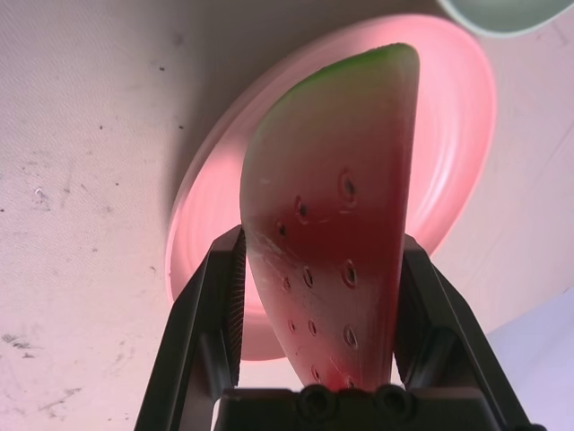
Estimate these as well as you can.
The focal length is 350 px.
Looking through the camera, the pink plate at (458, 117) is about 19.2cm away.
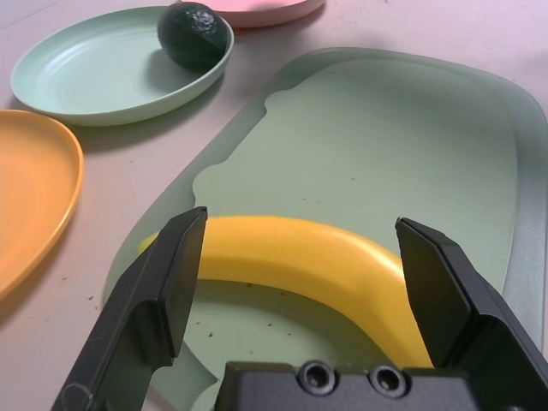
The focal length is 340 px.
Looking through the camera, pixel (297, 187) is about 22.7cm away.
